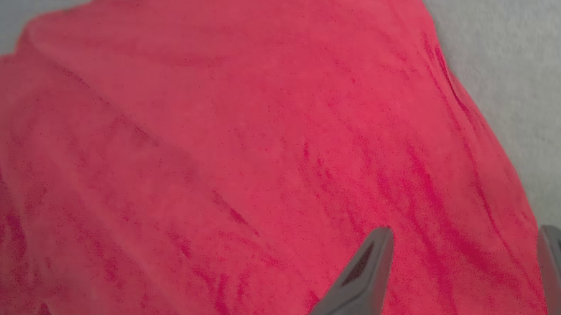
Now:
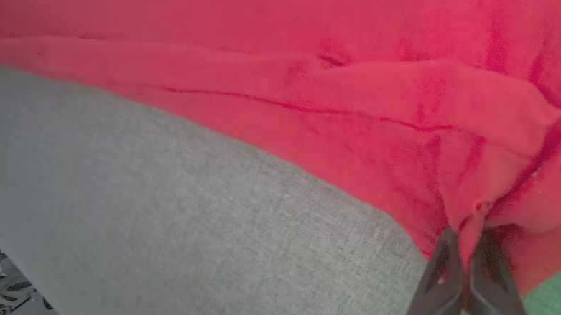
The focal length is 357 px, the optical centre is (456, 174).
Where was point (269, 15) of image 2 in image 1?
[310, 209]
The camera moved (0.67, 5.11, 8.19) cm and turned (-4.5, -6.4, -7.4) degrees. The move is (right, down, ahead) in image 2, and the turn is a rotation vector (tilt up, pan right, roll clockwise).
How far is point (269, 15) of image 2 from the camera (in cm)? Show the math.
In image 1: (310, 209)
Lens distortion: small
Without the rotation = (310, 209) rotated by (4.5, 6.4, 7.4) degrees = (354, 164)
Disparity in y = 164 − 15 = 149 px
Pixels from centre = 164 − 174 = -10 px
Depth = (focal length × move down − pixels from centre × move ahead) ÷ disparity = (357 × 5.11 − (-10) × 8.19) ÷ 149 = (1824.27 − (-81.9)) ÷ 149 = 1906.17 ÷ 149 = 12.8 cm
